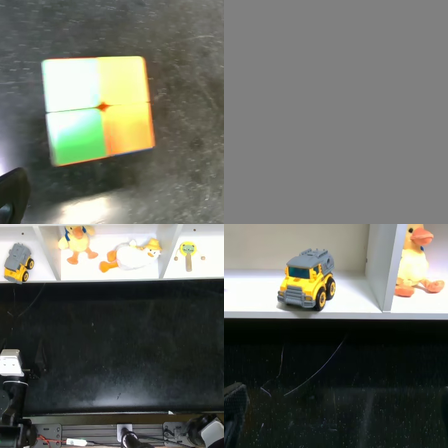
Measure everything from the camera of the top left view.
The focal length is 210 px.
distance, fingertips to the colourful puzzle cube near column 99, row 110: 3.4 cm.
